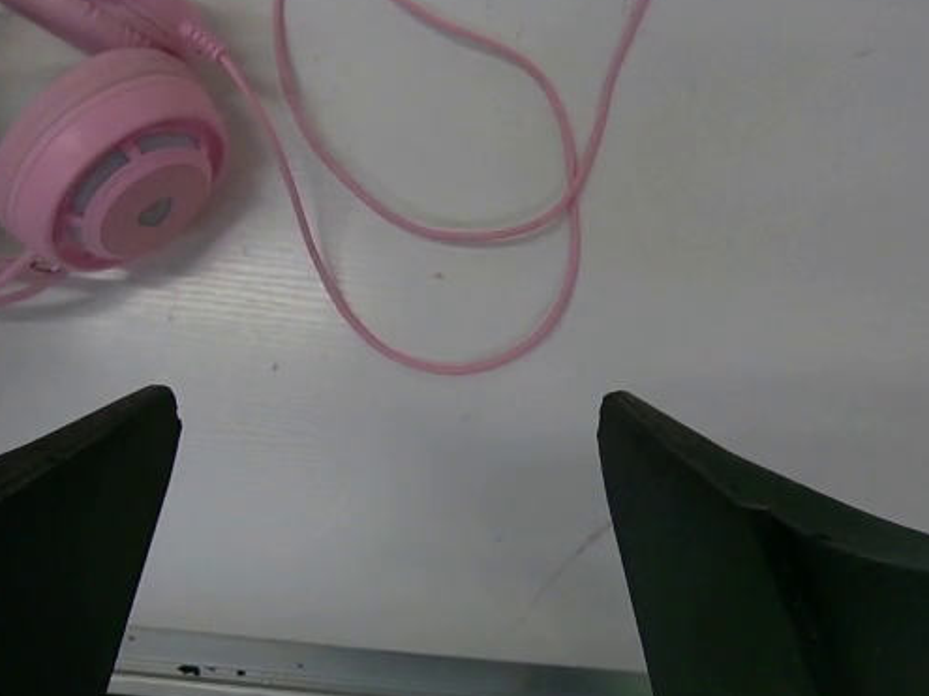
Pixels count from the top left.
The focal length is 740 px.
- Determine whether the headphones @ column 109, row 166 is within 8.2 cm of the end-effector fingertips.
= No
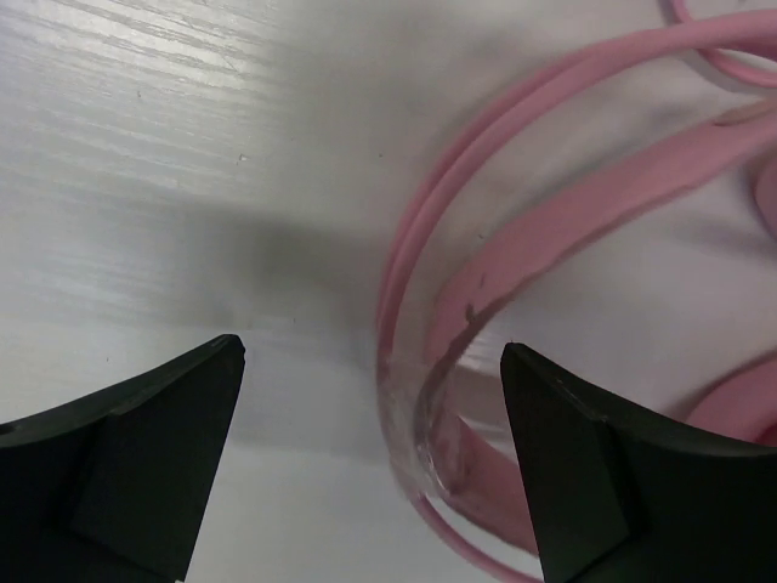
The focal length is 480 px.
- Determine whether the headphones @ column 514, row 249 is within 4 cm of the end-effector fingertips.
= No
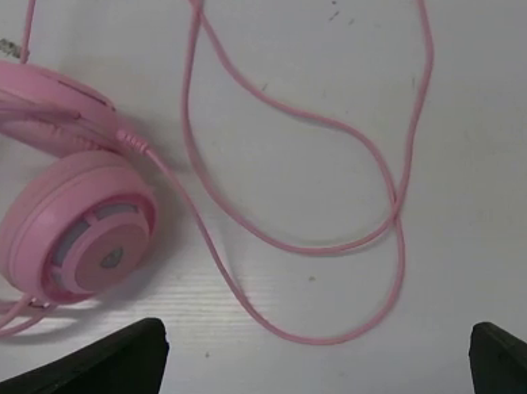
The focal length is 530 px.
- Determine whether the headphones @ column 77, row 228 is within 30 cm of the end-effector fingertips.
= Yes
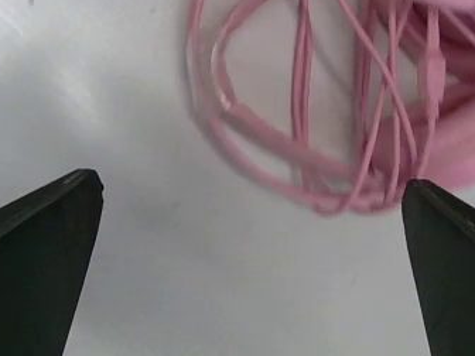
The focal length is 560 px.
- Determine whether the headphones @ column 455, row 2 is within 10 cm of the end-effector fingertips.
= No
